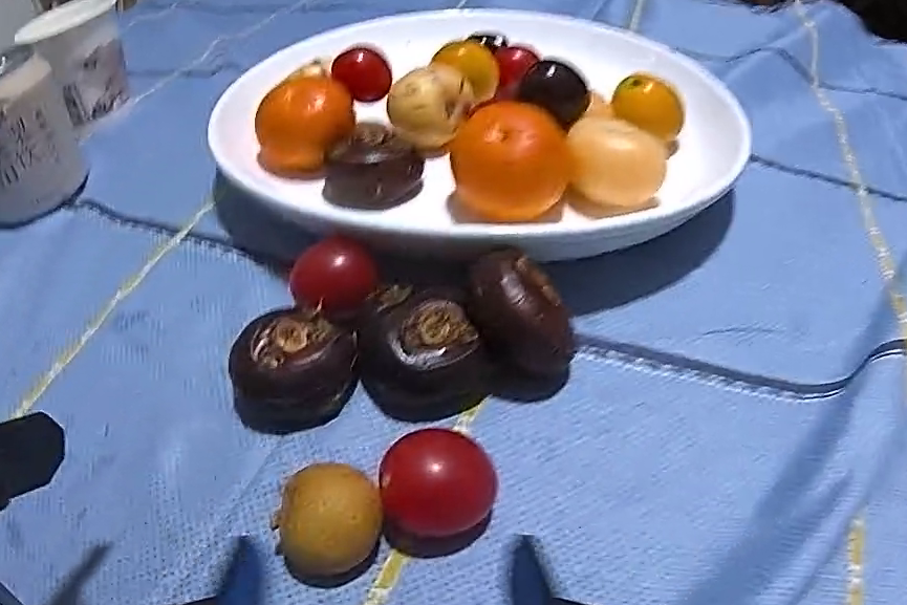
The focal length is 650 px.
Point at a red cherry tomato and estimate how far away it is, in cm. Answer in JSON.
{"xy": [438, 487], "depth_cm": 16.0}
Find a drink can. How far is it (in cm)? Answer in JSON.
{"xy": [7, 117], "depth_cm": 26.6}
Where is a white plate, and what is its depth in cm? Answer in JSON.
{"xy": [712, 150], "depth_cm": 25.8}
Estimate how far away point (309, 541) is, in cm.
15.8
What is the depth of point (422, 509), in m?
0.160
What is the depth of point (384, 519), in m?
0.179
